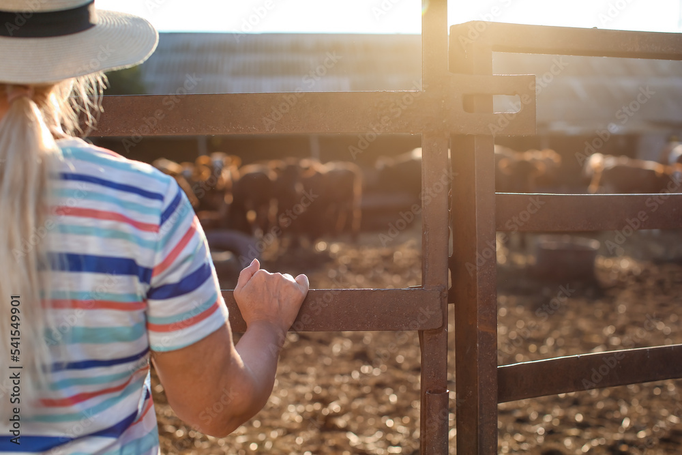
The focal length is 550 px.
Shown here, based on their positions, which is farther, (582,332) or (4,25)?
(582,332)

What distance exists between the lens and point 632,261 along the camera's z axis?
8.69 m

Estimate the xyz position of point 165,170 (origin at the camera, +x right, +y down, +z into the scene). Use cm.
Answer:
(-297, -96, 934)

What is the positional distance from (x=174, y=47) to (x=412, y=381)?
2154 centimetres

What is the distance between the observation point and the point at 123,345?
2.90 feet

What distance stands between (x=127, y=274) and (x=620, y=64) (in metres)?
28.1

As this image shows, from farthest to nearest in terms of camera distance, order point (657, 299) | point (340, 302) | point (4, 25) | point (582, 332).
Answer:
1. point (657, 299)
2. point (582, 332)
3. point (340, 302)
4. point (4, 25)

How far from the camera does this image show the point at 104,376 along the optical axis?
878mm

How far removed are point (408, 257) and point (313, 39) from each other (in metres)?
16.7

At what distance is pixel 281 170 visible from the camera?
11219mm

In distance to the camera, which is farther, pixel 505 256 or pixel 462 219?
pixel 505 256

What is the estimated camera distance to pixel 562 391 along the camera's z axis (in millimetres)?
1698

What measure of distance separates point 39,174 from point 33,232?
8 centimetres

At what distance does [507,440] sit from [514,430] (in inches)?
4.9

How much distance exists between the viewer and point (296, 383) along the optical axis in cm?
366

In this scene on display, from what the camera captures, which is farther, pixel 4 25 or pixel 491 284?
pixel 491 284

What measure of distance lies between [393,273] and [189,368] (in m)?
7.32

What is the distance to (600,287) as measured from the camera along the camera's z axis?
6840 mm

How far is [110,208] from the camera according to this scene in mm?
823

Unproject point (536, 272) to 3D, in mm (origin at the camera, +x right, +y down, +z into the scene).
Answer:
(2661, 613, 7516)

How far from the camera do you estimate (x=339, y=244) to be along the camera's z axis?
1152 cm

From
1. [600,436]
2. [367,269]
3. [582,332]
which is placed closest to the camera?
[600,436]

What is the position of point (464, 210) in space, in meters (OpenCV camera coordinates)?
(0.36, -0.05, 1.63)
